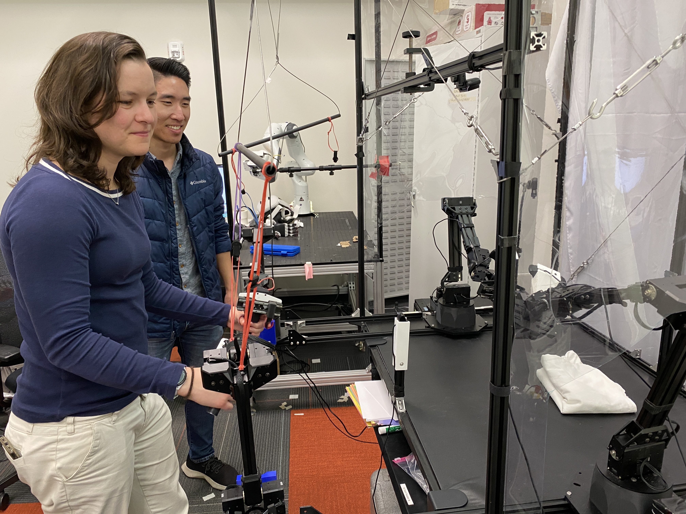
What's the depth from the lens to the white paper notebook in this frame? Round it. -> I'd estimate 2.2 m.
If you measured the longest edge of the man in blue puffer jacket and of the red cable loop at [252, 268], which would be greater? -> Going with the man in blue puffer jacket.
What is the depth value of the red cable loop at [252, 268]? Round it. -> Maybe 1.7 m.
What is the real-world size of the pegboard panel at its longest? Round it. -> 1.4 m.
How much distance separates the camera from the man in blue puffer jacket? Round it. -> It's about 2.6 m away.
